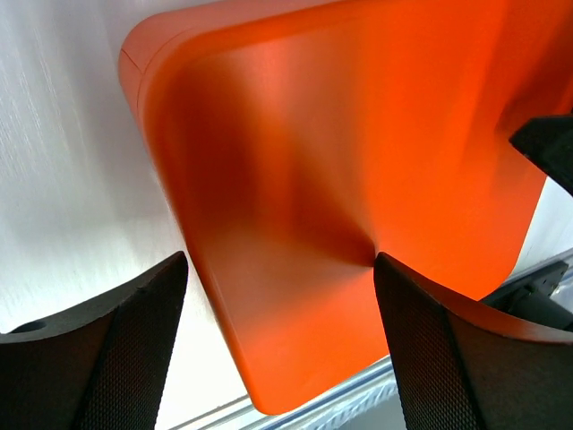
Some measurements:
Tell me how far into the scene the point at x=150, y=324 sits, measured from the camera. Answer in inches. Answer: Approximately 4.1 in.
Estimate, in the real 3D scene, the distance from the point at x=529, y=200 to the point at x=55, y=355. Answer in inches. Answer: Roughly 8.2 in.
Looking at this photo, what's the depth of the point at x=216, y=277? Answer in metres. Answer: It's roughly 0.113 m from the lens.
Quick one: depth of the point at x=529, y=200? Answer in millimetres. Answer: Roughly 182 mm.
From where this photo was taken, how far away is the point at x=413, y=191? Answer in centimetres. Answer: The camera is 13.6 cm from the point at x=413, y=191.
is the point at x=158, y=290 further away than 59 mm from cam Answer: Yes
